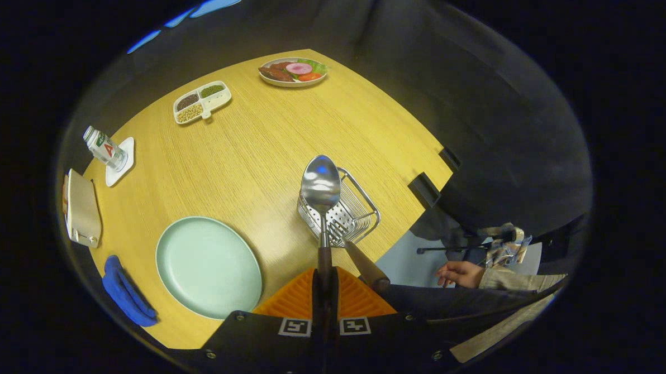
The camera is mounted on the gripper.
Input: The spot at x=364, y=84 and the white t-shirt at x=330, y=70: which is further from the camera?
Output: Not in frame
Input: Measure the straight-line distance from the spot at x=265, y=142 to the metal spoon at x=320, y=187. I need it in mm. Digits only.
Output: 251
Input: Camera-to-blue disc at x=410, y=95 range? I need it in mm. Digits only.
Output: Blue disc not visible
